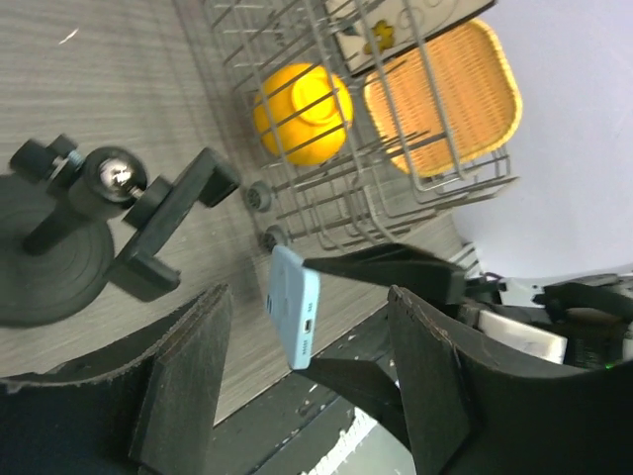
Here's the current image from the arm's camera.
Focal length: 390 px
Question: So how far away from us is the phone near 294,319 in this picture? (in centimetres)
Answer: Its depth is about 28.8 cm.

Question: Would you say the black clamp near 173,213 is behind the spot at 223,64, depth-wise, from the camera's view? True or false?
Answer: false

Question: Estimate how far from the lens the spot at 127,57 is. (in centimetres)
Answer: It's about 37.4 cm away.

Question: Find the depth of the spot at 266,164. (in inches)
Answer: The spot at 266,164 sits about 18.4 in away.

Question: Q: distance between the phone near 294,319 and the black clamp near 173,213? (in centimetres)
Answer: Looks like 14.7 cm.

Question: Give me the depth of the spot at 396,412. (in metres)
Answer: Somewhere near 0.255 m.

